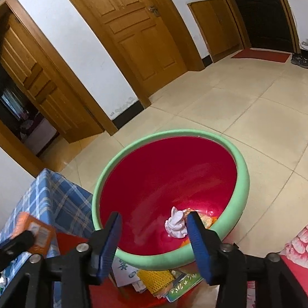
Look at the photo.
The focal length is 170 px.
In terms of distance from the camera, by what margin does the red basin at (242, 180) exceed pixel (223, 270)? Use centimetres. 10.9
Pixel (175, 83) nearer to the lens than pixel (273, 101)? no
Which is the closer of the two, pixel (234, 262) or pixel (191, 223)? pixel (234, 262)
